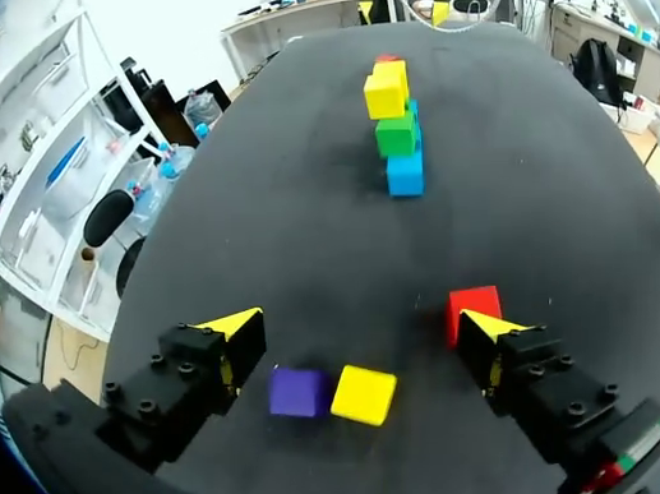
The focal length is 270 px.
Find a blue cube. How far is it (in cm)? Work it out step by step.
Location: (405, 170)
Edges: (405, 156), (405, 195)
Span in the image = 195 − 156 = 39 px
True span ≈ 3.5 cm
Depth = focal length × true span ÷ span in the image = 270 × 3.5 ÷ 39 = 24.2 cm
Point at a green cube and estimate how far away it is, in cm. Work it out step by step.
Location: (393, 132)
Edges: (375, 137), (415, 132)
Span in the image = √((415 − 375)² + (137 − 132)²) = 40 px
True span ≈ 3.3 cm
Depth = focal length × true span ÷ span in the image = 270 × 3.3 ÷ 40 = 22.3 cm
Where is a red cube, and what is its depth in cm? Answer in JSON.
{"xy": [476, 299], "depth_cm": 14.8}
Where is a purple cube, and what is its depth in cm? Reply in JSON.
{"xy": [300, 393], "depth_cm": 13.1}
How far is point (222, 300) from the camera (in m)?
0.210
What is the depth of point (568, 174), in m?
0.222
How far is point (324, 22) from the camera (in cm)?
256.1
